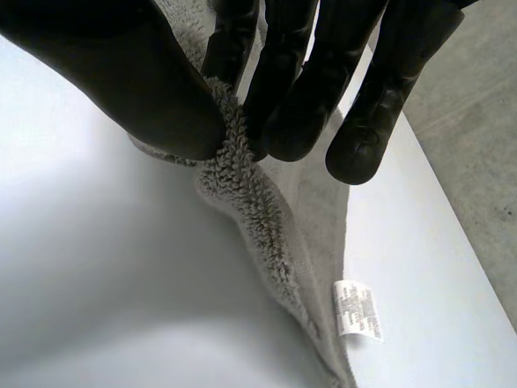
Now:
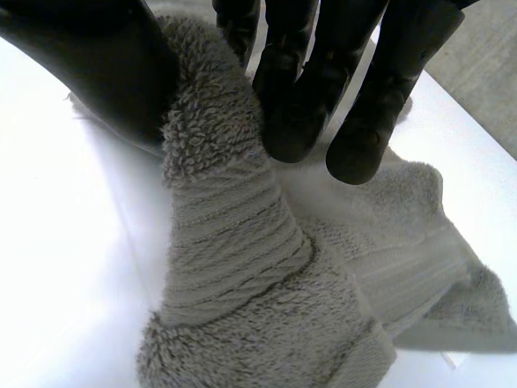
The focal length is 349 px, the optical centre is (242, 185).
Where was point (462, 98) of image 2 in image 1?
[423, 140]
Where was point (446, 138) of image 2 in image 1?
[407, 164]
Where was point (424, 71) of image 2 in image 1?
[402, 112]
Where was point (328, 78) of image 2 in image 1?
on the gripper
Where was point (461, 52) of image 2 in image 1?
[432, 106]
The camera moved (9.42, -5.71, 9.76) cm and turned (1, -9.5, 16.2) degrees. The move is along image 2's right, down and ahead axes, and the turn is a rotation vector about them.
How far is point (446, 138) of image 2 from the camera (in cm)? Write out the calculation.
In image 1: (407, 164)
Lens distortion: small
Without the rotation = (407, 164) rotated by (-1, 9.5, -16.2) degrees = (470, 110)
Disparity in y = 110 - 138 = -28 px
Pixels from centre = 110 - 185 = -75 px
Depth = (focal length * move down - pixels from centre * move ahead) / disparity = (349 * (-5.71) - (-75) * 9.76) / (-28) = (-1992.79 - (-732)) / (-28) = -1260.79 / (-28) = 45.0 cm
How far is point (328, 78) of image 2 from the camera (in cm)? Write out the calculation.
In image 1: it moves with the camera, so can't triangulate
Depth by eye: about 11.3 cm
